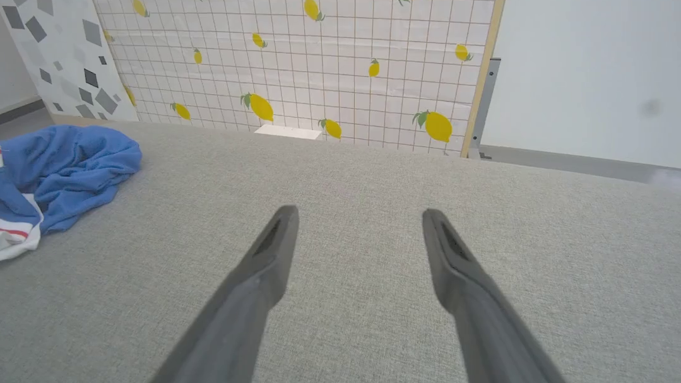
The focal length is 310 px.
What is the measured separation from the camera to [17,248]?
0.289m

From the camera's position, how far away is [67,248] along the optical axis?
0.301 meters

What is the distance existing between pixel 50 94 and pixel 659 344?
6.233 ft

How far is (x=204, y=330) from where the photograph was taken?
0.063 metres

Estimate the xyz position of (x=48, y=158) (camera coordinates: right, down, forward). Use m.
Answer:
(-0.334, -0.038, 0.353)

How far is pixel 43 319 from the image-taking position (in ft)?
0.803

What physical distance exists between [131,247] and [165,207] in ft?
0.189

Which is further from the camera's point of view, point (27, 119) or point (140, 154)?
point (27, 119)

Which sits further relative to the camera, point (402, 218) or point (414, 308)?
point (402, 218)

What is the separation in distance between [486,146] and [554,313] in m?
0.950

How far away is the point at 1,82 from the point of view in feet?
4.814

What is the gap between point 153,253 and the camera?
0.291m

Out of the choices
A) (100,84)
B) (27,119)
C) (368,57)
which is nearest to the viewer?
(368,57)

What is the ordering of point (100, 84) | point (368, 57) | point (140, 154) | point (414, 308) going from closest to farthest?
point (414, 308) → point (140, 154) → point (368, 57) → point (100, 84)

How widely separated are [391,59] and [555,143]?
631 mm

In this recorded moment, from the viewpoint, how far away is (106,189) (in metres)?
0.360

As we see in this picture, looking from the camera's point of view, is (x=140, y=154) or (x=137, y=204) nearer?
(x=137, y=204)

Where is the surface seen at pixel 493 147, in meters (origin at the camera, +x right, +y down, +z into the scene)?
(0.542, -0.154, 1.077)

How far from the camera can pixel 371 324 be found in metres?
0.231

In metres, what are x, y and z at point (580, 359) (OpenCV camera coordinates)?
(0.167, 0.117, 0.209)

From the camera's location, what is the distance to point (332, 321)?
0.766 ft

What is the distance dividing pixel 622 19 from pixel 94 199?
1.216 meters

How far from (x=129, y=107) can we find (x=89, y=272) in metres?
1.180
